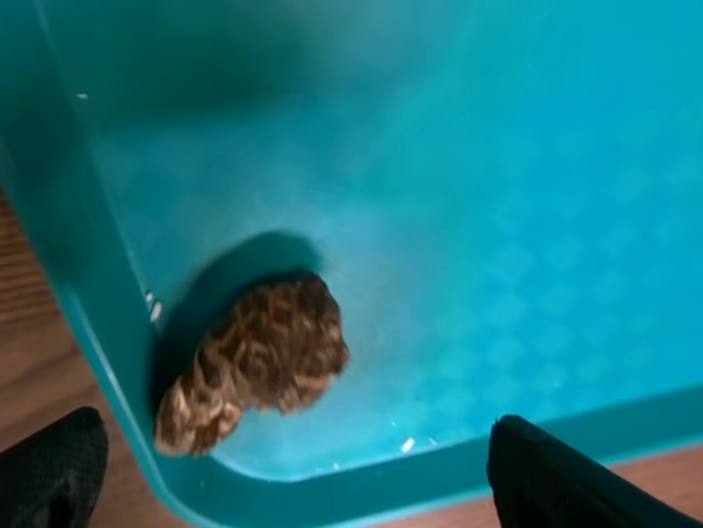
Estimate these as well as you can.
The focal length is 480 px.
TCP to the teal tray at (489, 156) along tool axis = 2.4in
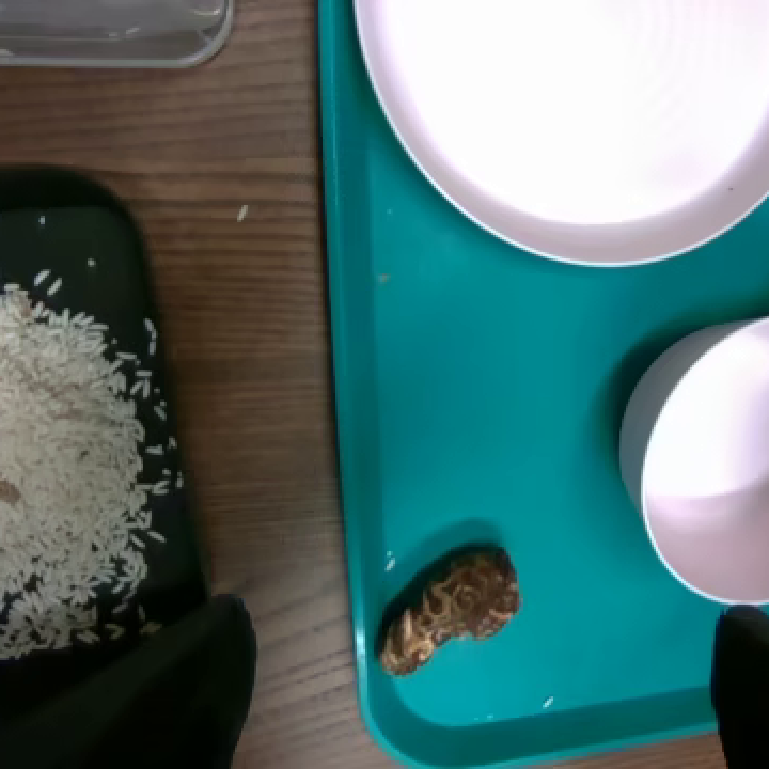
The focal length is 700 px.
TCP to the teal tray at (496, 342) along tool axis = 7.7in
